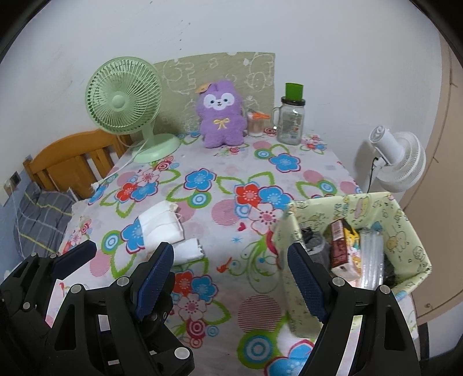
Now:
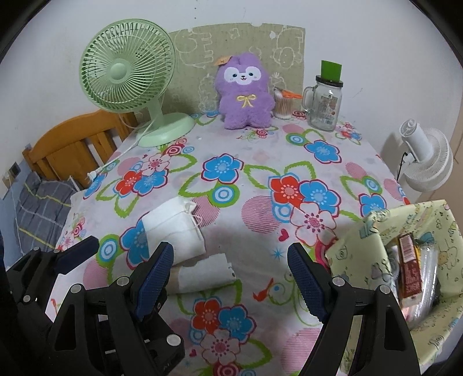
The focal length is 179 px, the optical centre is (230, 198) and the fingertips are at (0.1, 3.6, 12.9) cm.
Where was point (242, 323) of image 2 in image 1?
[208, 289]
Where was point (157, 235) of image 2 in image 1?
[149, 227]
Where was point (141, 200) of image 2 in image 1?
[137, 205]
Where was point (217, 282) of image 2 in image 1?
[190, 258]
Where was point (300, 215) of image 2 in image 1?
[256, 212]
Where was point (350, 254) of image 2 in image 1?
[282, 235]
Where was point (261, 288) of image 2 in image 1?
[222, 263]
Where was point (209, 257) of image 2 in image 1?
[186, 241]
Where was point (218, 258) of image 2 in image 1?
[191, 241]
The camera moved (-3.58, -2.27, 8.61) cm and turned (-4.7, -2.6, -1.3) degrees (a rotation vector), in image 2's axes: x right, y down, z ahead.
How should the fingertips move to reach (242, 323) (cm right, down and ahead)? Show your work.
Same point in image 1: (208, 289)
Lens distortion: too large to triangulate
Depth: about 15.3 cm
Right of the camera: about 1.3 cm
Down from the camera: about 13.2 cm
From the fingertips = (right, down, depth) - fingertips = (1.3, 13.2, 15.3) - (0.1, 3.6, 12.9) = (1.2, 9.6, 2.4) cm
Would the fingertips close on that exact spot? no
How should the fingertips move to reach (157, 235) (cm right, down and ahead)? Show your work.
Same point in image 1: (149, 227)
Lens distortion: small
Without the rotation = (149, 227) rotated by (4.7, 2.6, 1.3) degrees = (159, 210)
Disparity in y = 210 - 235 = -25 px
Pixels from centre = 210 - 198 = 12 px
Depth = (focal length * move down - pixels from centre * move ahead) / disparity = (179 * (-2.27) - 12 * 8.61) / (-25) = (-406.33 - 103.32) / (-25) = -509.65 / (-25) = 20.4 cm
Right of the camera: about -8.9 cm
Down from the camera: about 4.6 cm
From the fingertips = (right, down, depth) - fingertips = (-8.9, 4.6, 20.4) - (0.1, 3.6, 12.9) = (-9.0, 1.0, 7.5) cm
Would the fingertips close on that exact spot? no
